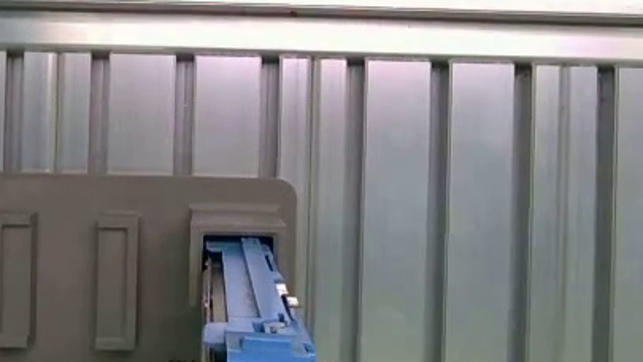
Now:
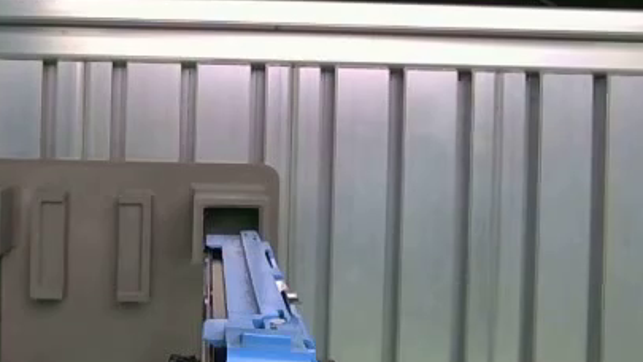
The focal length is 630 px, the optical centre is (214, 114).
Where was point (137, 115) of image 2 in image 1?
[121, 118]
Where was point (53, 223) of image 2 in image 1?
[16, 252]
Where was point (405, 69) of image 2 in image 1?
[451, 61]
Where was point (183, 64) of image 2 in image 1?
[178, 56]
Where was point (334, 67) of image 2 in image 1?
[363, 59]
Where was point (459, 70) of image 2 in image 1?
[516, 63]
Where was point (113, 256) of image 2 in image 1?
[92, 293]
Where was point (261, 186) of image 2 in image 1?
[274, 206]
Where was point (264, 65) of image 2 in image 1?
[277, 57]
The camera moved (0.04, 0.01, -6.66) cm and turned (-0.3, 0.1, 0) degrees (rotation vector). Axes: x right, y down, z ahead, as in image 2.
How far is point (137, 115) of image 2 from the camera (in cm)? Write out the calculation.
Match in image 1: (121, 118)
Lens distortion: small
Without the rotation = (121, 118) rotated by (0.3, -0.1, 0) degrees = (120, 115)
Parallax in x = 120 - 137 = -17 px
Pixels from centre = 120 - 214 = -94 px
Depth = (focal length * move right - pixels from centre * move ahead) / parallax = (630 * 0.04 - (-94) * (-6.66)) / (-17) = (25.2 - 626.04) / (-17) = -600.84 / (-17) = 35.3 cm
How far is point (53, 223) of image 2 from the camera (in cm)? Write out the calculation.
Match in image 1: (16, 252)
Lens distortion: small
Without the rotation = (16, 252) rotated by (0.3, -0.1, 0) degrees = (15, 249)
Parallax in x = 15 - 53 = -38 px
Pixels from centre = 15 - 214 = -199 px
Depth = (focal length * move right - pixels from centre * move ahead) / parallax = (630 * 0.04 - (-199) * (-6.66)) / (-38) = (25.2 - 1325.34) / (-38) = -1300.14 / (-38) = 34.2 cm
